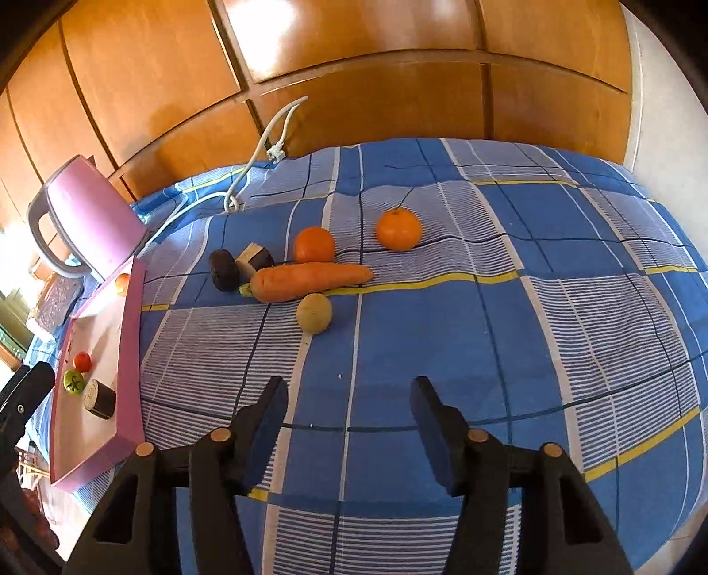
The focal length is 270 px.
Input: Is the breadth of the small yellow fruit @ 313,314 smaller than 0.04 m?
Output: yes
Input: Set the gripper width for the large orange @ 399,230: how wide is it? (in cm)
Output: 3.8 cm
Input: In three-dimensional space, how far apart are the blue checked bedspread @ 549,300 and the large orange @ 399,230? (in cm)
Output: 13.2 cm
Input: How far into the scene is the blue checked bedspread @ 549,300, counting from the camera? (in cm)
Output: 16.2 cm
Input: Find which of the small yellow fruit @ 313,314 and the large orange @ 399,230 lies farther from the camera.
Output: the large orange
